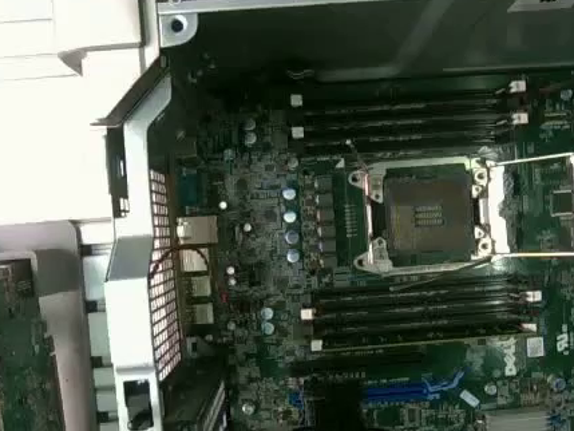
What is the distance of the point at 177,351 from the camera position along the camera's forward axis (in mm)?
307

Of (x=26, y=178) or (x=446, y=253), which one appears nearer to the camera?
(x=446, y=253)

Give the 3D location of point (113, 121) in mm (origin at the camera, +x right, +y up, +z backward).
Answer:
(-70, 38, -215)

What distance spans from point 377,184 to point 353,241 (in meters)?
0.041

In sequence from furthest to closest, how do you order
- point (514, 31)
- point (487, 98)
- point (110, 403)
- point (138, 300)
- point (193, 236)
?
point (110, 403) → point (487, 98) → point (193, 236) → point (514, 31) → point (138, 300)

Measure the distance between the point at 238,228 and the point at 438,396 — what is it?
0.172 meters

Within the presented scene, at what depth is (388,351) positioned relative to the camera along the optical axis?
1.140 ft

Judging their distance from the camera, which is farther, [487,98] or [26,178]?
[26,178]

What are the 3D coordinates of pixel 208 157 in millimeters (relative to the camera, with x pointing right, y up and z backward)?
(-52, 38, -353)

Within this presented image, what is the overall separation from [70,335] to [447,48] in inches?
12.12

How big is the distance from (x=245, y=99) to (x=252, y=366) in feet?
0.581

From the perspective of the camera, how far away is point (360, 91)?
1.149 feet

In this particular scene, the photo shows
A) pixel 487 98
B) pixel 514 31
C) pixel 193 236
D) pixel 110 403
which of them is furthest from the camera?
pixel 110 403

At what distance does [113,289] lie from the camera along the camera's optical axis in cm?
20.2

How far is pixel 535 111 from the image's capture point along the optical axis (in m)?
0.351

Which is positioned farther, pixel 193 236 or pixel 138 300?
pixel 193 236

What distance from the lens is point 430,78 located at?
35.0 centimetres

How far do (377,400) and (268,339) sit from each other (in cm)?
8.5

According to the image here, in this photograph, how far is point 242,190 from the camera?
0.352 meters

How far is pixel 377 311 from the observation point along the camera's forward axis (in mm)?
346

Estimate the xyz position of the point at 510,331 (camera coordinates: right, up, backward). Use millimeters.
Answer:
(145, -75, -333)

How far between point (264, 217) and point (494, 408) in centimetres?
20.3

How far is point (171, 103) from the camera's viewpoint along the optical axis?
226 millimetres
